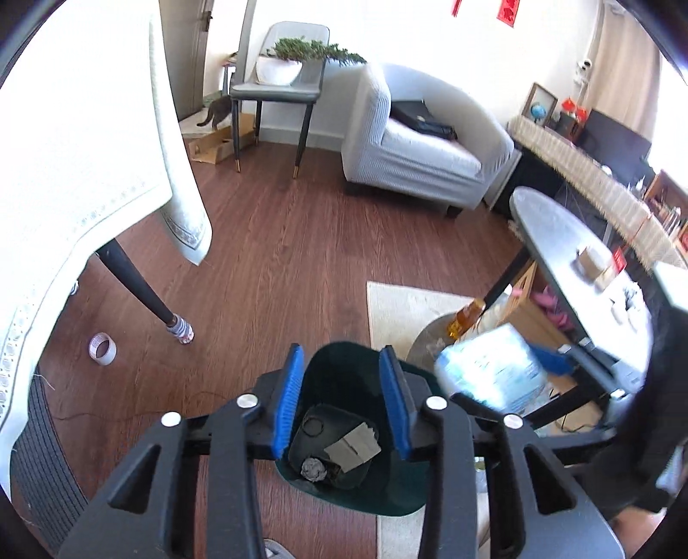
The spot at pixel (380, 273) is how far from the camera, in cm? Maybe 89.6 cm.
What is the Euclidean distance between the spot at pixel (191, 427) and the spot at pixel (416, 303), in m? About 0.830 m apart.
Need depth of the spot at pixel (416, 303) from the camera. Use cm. The spot at pixel (416, 303) sits about 84.2 cm away.
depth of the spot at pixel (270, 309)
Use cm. Looks like 71.5 cm.
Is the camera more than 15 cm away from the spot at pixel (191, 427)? no
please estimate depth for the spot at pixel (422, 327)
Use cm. I'd estimate 78.4 cm.
